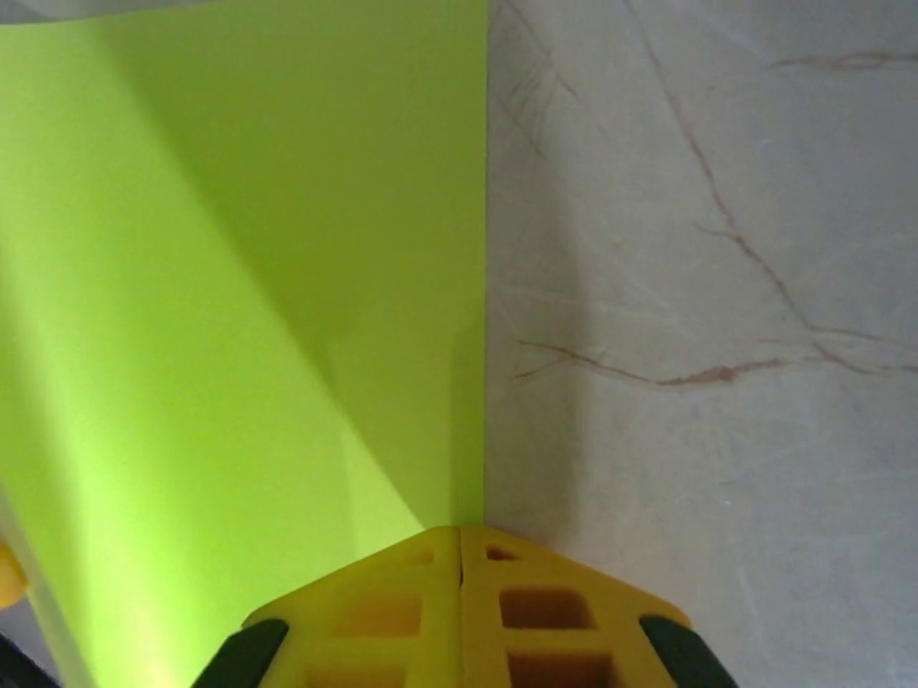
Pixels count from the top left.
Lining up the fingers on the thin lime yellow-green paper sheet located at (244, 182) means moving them 3.3 cm to the left and 5.7 cm up.
